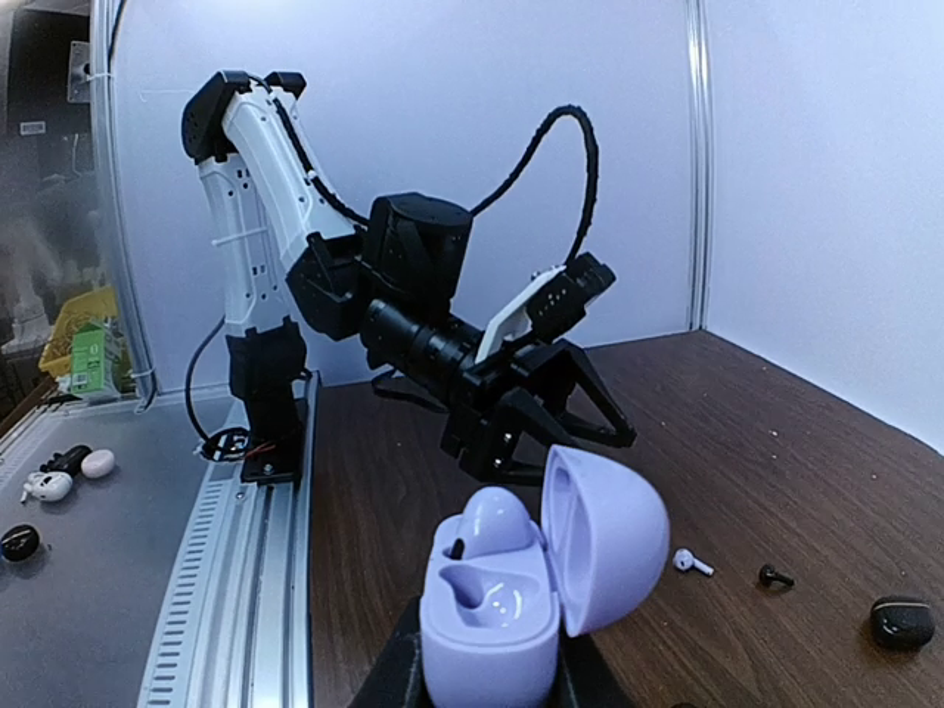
Question: Which direction would be a mistaken instruction for sliding from the pale lavender earbud at [496, 519] over to the white earbud at [683, 561] in this image, left or right?
[1] right [2] left
Answer: [2] left

Question: If this photo were flipped left-to-right, would the white earbud at [683, 561] appear to the right or left of the pale lavender earbud at [496, 519]?
[1] left [2] right
Answer: [1] left

Question: If this scene were split into depth-ordered layers for compositing, would the layer for the white earbud at [683, 561] sit below the layer for the pale lavender earbud at [496, 519]?
[1] yes [2] no
Answer: [1] yes

